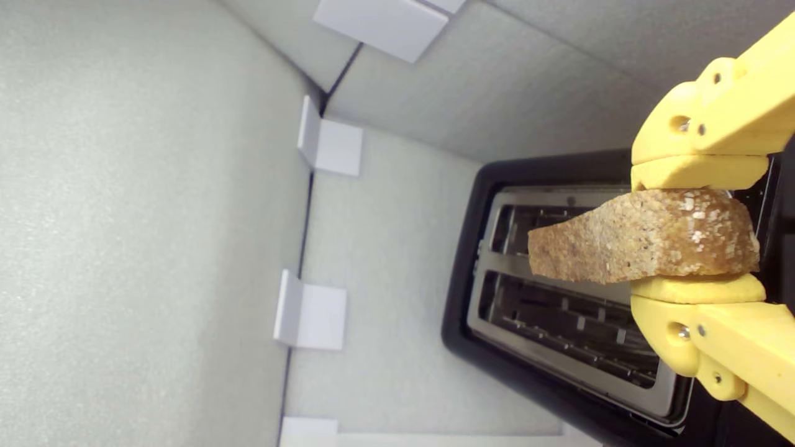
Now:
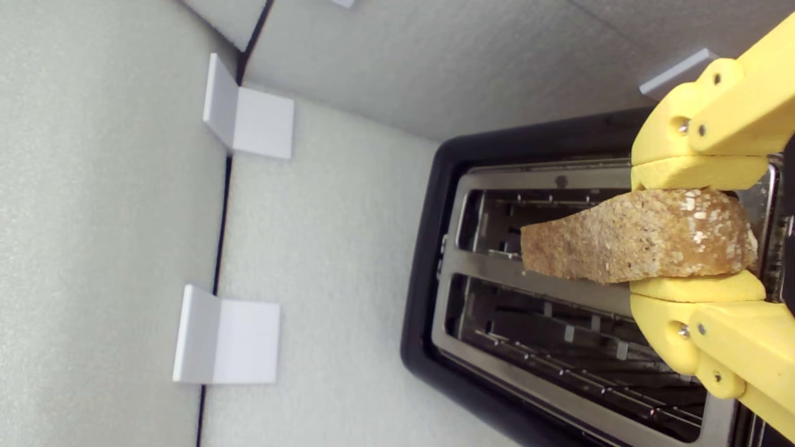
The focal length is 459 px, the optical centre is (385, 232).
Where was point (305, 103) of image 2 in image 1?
[371, 131]
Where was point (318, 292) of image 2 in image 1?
[377, 282]
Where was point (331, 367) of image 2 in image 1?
[385, 343]
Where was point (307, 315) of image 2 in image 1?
[367, 300]
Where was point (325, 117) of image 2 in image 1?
[387, 142]
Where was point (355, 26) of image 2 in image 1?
[416, 76]
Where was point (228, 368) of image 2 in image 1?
[308, 335]
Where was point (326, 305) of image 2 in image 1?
[382, 293]
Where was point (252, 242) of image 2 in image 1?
[328, 240]
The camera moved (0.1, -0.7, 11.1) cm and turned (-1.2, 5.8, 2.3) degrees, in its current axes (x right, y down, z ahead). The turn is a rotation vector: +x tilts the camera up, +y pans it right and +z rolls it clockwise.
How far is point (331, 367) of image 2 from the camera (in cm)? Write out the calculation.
Match in image 1: (385, 343)
Lens distortion: small
Corrected for the turn = (385, 343) rotated by (1.2, -5.8, -2.3) degrees = (343, 334)
Shift in y = 334 - 367 = -33 px
Pixels from centre = 334 - 232 = 102 px
Depth = (focal length × move down - pixels from centre × move ahead) / shift = (459 × (-0.7) - 102 × 11.1) / (-33) = (-321.3 - 1132.2) / (-33) = -1453.5 / (-33) = 44.0 cm
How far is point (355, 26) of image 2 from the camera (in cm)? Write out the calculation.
Match in image 1: (416, 76)
Lens distortion: small
Corrected for the turn = (416, 76) rotated by (1.2, -5.8, -2.3) degrees = (363, 65)
Shift in y = 65 - 26 = 39 px
Pixels from centre = 65 - 232 = -167 px
Depth = (focal length × move down - pixels from centre × move ahead) / shift = (459 × (-0.7) - (-167) × 11.1) / 39 = (-321.3 - (-1853.7)) / 39 = 1532.4 / 39 = 39.3 cm
